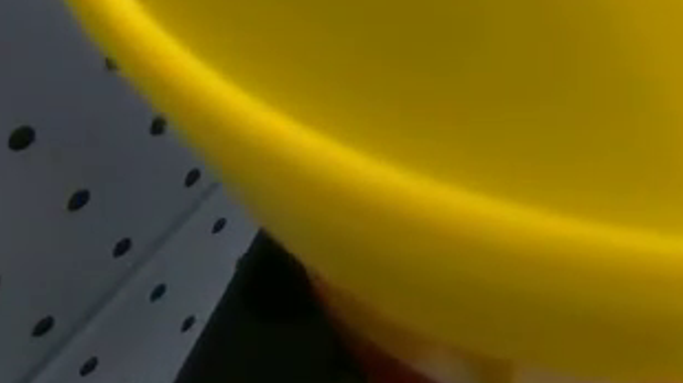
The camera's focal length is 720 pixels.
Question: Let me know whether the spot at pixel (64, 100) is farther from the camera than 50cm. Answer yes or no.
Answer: no

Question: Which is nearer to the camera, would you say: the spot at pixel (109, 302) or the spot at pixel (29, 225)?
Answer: the spot at pixel (29, 225)

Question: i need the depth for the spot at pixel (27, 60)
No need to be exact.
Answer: approx. 17cm

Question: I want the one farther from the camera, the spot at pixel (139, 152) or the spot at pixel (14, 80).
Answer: the spot at pixel (139, 152)

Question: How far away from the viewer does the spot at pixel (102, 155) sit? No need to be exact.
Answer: approx. 20cm

